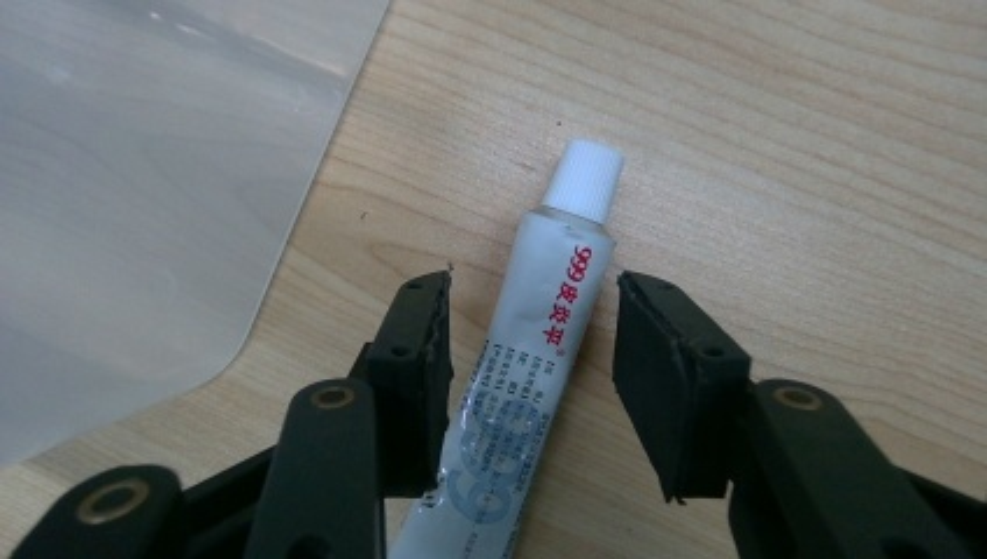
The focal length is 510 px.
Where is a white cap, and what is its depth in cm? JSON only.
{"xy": [587, 178], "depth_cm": 11.3}
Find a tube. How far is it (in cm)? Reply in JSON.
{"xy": [548, 338], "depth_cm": 10.9}
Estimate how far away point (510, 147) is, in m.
0.128
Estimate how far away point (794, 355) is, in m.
0.124
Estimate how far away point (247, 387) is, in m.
0.135
